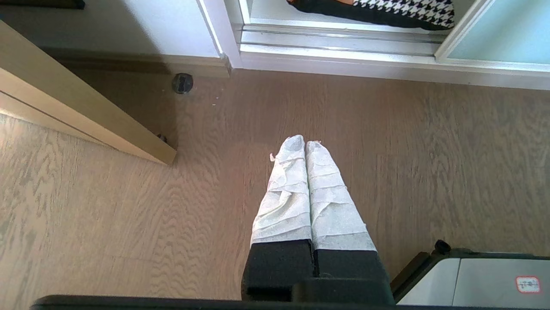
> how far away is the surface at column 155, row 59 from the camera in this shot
77.5 centimeters.
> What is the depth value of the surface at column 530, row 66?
70.2 centimeters.
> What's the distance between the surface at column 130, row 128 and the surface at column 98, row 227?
36.3 centimeters.
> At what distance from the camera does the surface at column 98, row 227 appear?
72.5 centimeters.
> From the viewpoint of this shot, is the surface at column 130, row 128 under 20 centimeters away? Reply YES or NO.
NO.
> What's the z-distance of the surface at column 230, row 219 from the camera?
71.4 centimeters.
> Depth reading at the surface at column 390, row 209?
70.1 centimeters.
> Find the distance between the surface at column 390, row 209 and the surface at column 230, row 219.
40.4 centimeters.
